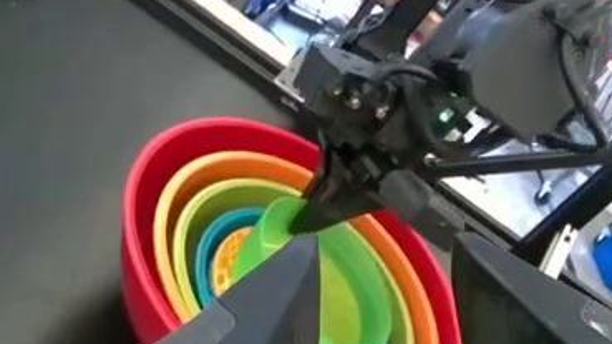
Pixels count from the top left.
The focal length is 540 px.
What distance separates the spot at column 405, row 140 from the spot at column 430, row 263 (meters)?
around 0.154 metres

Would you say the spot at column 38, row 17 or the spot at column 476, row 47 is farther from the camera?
the spot at column 38, row 17

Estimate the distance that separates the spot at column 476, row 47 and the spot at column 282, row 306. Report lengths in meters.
around 0.243 metres

